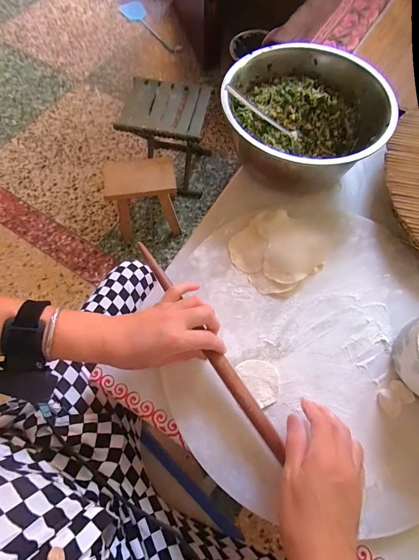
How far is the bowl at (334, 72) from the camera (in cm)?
48.9
